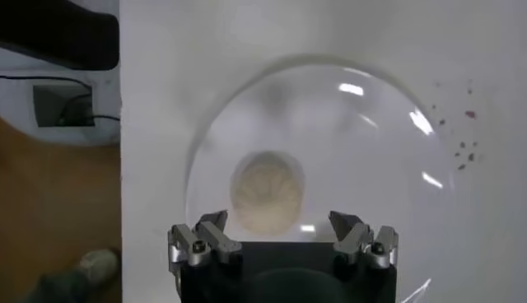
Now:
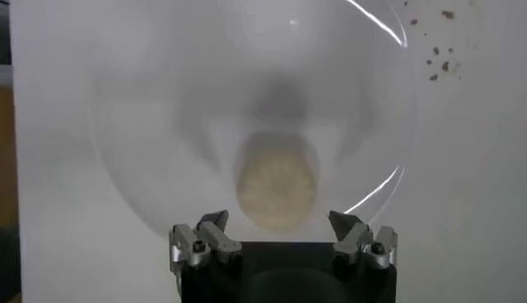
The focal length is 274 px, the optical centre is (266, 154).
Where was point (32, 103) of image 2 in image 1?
[135, 201]
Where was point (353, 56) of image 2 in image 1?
[394, 154]
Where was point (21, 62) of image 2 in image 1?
[128, 168]
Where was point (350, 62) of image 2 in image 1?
[392, 160]
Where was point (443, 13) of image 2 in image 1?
[467, 113]
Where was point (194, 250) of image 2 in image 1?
on the gripper
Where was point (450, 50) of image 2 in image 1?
[474, 144]
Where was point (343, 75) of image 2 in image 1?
[386, 170]
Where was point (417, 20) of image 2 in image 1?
[444, 121]
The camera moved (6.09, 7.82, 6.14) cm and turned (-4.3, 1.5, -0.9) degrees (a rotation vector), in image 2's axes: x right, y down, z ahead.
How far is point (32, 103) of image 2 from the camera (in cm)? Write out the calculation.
In image 1: (135, 201)
Lens distortion: small
With the camera's turn undone = (135, 201) rotated by (4.3, -1.5, 0.9) degrees = (127, 178)
Disparity in x = 127 - 32 = 95 px
Pixels from centre = 127 - 266 = -139 px
Depth = (focal length × move right - pixels from centre × move ahead) / disparity = (274 × 6.09 - (-139) × 6.14) / 95 = (1668.66 - (-853.46)) / 95 = 2522.12 / 95 = 26.5 cm
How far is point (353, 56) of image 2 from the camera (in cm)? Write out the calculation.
In image 1: (394, 154)
Lens distortion: small
With the camera's turn undone = (394, 154) rotated by (4.3, -1.5, 0.9) degrees = (386, 135)
Disparity in y = 135 - 56 = 79 px
Pixels from centre = 135 - 154 = -19 px
Depth = (focal length × move down - pixels from centre × move ahead) / disparity = (274 × 7.82 - (-19) × 6.14) / 79 = (2142.68 - (-116.66)) / 79 = 2259.34 / 79 = 28.6 cm
